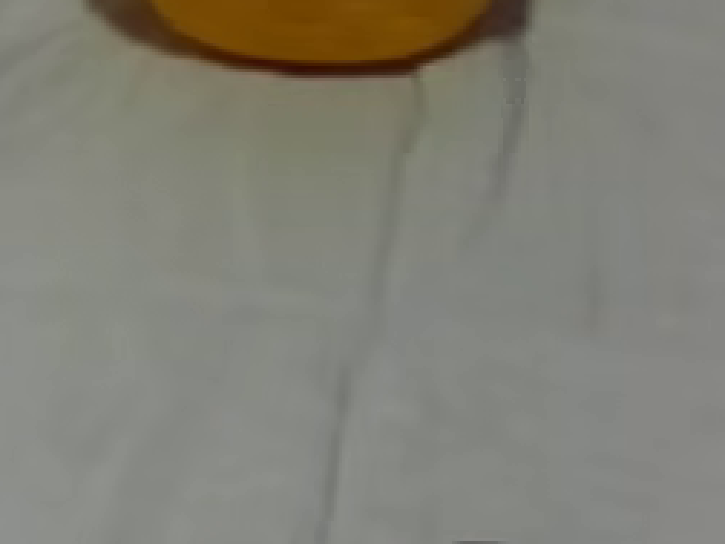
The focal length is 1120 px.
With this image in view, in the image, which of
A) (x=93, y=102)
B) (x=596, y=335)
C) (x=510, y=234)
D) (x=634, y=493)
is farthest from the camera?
(x=93, y=102)

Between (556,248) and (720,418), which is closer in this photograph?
(720,418)

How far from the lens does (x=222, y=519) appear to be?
11.51 inches

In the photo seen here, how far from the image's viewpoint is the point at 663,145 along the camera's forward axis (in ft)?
1.347

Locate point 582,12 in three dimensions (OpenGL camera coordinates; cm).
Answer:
(9.3, 11.2, -46.8)

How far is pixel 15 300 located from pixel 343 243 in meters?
0.107

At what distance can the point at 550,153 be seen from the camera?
0.402 metres

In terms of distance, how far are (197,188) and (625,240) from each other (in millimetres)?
146

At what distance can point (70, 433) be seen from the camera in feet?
1.010

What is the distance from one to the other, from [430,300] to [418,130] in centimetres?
8.2

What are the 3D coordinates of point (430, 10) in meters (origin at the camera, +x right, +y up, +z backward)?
(0.024, 0.097, -0.406)

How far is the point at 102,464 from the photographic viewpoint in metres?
0.301

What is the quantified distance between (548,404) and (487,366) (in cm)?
2.2

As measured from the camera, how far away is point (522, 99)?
1.390 feet

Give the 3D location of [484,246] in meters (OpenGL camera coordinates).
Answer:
(0.040, 0.009, -0.367)

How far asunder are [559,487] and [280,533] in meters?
0.078

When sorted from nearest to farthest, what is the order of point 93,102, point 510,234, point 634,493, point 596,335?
point 634,493 < point 596,335 < point 510,234 < point 93,102

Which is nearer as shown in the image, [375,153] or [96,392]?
[96,392]

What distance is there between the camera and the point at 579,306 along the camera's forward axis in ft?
1.152

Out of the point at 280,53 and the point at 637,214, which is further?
the point at 280,53

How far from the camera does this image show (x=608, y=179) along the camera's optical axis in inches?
15.50

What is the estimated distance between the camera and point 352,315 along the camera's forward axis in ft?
1.129

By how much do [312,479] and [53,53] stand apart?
21.9cm
